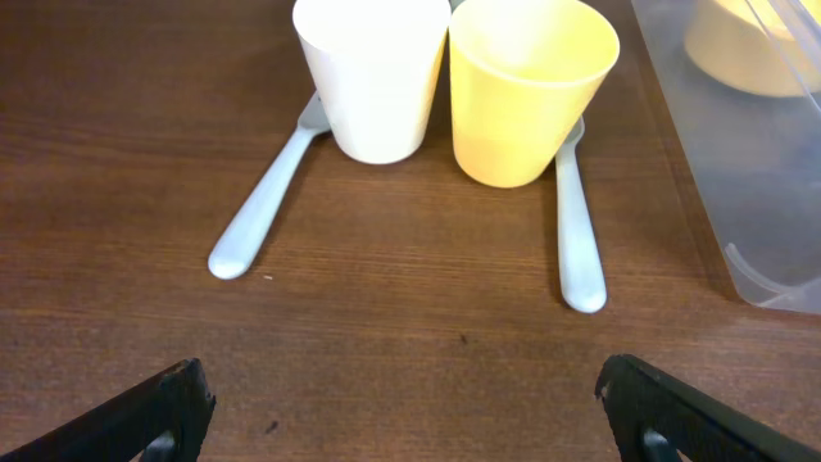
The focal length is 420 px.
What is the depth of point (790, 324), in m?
0.20
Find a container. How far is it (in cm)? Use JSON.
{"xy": [734, 49], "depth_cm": 26.9}
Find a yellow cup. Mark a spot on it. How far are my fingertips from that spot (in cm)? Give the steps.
Where the fingertips would meet: at (408, 379), depth ≈ 9.5 cm
Yellow cup: at (534, 46), depth ≈ 22.3 cm
Ahead = object depth - fingertip depth = 22.3 - 9.5 = 12.8 cm
Right of the fingertips ≈ 6.7 cm
Down from the fingertips ≈ -13.4 cm
Total distance = √(ahead² + right² + down²) = √(12.8² + 6.7² + (-13.4)²) = 19.7 cm
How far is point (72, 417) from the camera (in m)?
0.18
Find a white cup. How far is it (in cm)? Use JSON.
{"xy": [372, 40], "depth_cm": 22.4}
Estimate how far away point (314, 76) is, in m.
0.21
